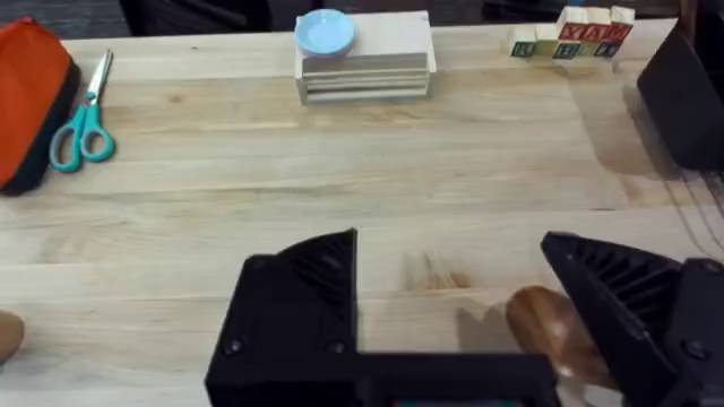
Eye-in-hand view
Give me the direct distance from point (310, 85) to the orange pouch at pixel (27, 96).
~361 millimeters.
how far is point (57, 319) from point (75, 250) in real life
~81 millimeters.
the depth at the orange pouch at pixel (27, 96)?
~527 millimeters.
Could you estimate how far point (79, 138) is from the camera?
~549 millimeters.
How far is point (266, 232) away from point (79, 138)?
~291 millimeters.
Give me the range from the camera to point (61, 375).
~434 millimeters.
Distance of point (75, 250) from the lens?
~494 millimeters.
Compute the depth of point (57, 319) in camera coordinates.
~459 millimeters.
